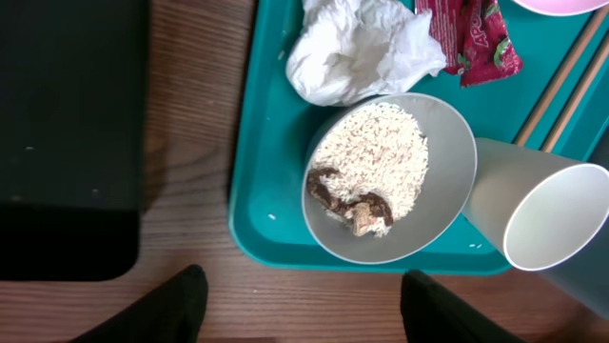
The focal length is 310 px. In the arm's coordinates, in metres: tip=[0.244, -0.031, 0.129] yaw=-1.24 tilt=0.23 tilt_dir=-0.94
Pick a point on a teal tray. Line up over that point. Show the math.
Teal tray: pixel (282, 119)
Spot straight below the gripper: (262, 148)
Error right in the picture ≈ 0.014 m
Error up in the picture ≈ 0.020 m
Picture right, in the arm's axes = (cos(yaw), sin(yaw)) = (cos(-1.24), sin(-1.24)) = (0.325, -0.946)
Picture up, in the arm's axes = (-sin(yaw), cos(yaw)) = (0.946, 0.325)
Move = error right × picture right + error up × picture up = 0.014 × (0.325, -0.946) + 0.020 × (0.946, 0.325) = (0.023, -0.007) m
Target = tip + move = (0.244, -0.031) + (0.023, -0.007) = (0.267, -0.038) m
Length of the move = √(0.023² + (-0.007)²) = 0.024 m
Lined up to begin with (within 0.02 m)? 0.024 ≥ 0.02, so no
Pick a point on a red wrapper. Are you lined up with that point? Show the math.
Red wrapper: pixel (468, 29)
Spot straight below the gripper: (262, 148)
Error right in the picture ≈ 0.119 m
Error up in the picture ≈ 0.079 m
Picture right, in the arm's axes = (cos(yaw), sin(yaw)) = (cos(-1.24), sin(-1.24)) = (0.325, -0.946)
Picture up, in the arm's axes = (-sin(yaw), cos(yaw)) = (0.946, 0.325)
Move = error right × picture right + error up × picture up = 0.119 × (0.325, -0.946) + 0.079 × (0.946, 0.325) = (0.113, -0.087) m
Target = tip + move = (0.244, -0.031) + (0.113, -0.087) = (0.357, -0.118) m
Length of the move = √(0.113² + (-0.087)²) = 0.143 m
Lined up (within 0.02 m)? 0.143 ≥ 0.02, so no
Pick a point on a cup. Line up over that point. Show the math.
Cup: pixel (536, 208)
Spot straight below the gripper: (262, 148)
Error right in the picture ≈ 0.193 m
Error up in the picture ≈ -0.040 m
Picture right, in the arm's axes = (cos(yaw), sin(yaw)) = (cos(-1.24), sin(-1.24)) = (0.325, -0.946)
Picture up, in the arm's axes = (-sin(yaw), cos(yaw)) = (0.946, 0.325)
Move = error right × picture right + error up × picture up = 0.193 × (0.325, -0.946) + (-0.040) × (0.946, 0.325) = (0.025, -0.196) m
Target = tip + move = (0.244, -0.031) + (0.025, -0.196) = (0.269, -0.227) m
Length of the move = √(0.025² + (-0.196)²) = 0.198 m
Lined up to begin with (within 0.02 m)? 0.198 ≥ 0.02, so no
